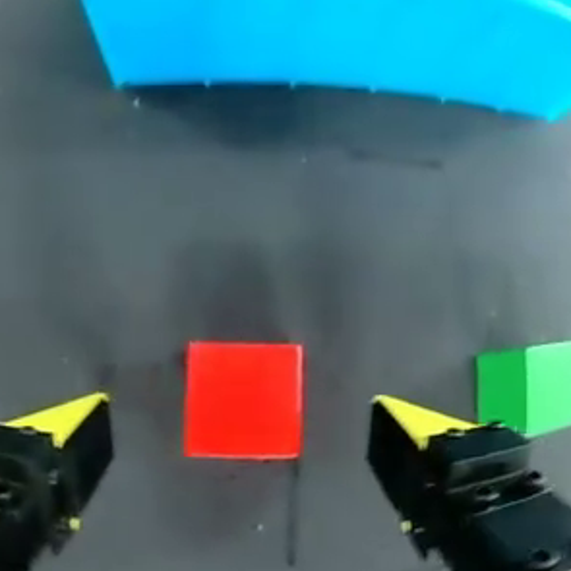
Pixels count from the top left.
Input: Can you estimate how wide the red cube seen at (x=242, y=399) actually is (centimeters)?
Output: Just about 3.0 cm.
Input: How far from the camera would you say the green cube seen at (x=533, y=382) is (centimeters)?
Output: 9.9 cm or so.
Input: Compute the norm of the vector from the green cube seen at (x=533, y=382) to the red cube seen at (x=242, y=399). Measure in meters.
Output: Roughly 0.091 m in a straight line.
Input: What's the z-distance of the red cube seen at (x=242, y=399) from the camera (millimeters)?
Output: Looks like 97 mm.
